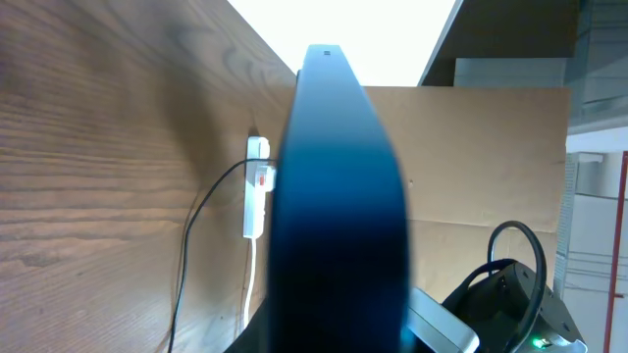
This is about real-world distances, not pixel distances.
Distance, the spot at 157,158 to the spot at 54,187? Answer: 127 millimetres.
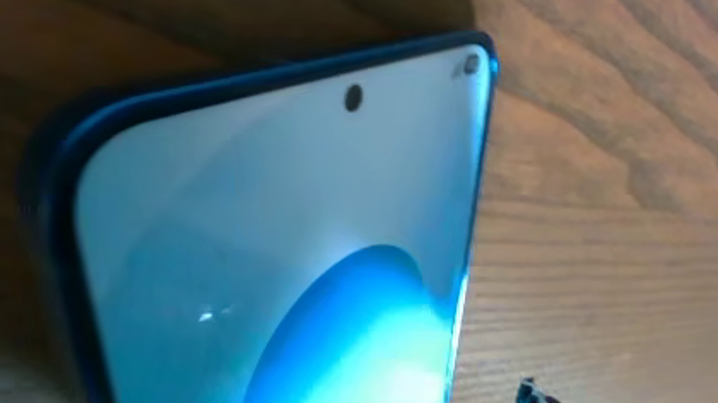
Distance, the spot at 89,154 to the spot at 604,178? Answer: 121 millimetres.
